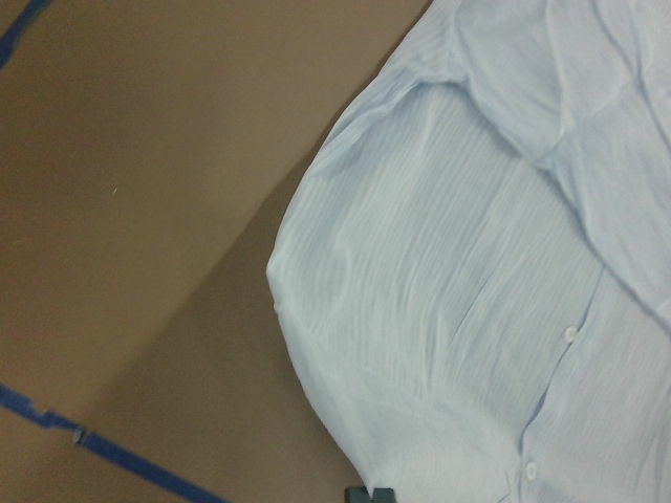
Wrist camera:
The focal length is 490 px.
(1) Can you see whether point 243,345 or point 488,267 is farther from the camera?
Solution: point 488,267
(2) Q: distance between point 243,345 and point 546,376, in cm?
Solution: 23.5
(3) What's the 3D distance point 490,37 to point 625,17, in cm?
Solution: 12.8
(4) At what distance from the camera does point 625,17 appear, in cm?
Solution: 39.2
